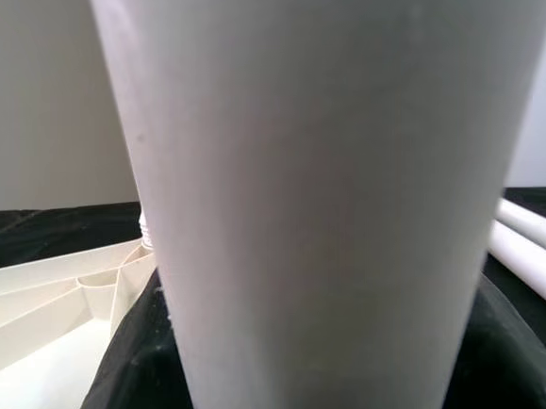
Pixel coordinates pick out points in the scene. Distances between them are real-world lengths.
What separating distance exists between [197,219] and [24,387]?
299 millimetres

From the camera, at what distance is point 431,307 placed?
0.057 meters

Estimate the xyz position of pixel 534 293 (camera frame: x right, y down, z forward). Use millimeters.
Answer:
(218, 74, 325)

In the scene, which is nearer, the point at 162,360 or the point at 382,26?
the point at 382,26

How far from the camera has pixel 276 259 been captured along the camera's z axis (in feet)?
0.168

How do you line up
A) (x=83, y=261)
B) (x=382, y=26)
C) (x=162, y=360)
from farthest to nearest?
(x=83, y=261) > (x=162, y=360) > (x=382, y=26)

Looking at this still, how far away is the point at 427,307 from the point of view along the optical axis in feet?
0.187

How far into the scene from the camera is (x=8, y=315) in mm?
317

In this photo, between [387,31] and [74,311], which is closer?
[387,31]

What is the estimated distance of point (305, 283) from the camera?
0.053m

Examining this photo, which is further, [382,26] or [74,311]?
[74,311]

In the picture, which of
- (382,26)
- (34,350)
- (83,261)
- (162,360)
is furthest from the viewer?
(83,261)

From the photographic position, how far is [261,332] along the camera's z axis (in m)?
0.057

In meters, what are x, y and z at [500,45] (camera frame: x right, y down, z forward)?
(0.027, -0.019, 0.046)

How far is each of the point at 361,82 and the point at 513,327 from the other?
0.051 meters

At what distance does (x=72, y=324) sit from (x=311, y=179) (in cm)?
33.8

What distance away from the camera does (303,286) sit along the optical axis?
0.053 meters

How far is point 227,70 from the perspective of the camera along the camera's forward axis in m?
0.042

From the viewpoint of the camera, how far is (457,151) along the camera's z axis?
1.88 inches

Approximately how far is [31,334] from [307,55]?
0.345 m

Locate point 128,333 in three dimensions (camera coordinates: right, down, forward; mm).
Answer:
(-24, 22, 64)
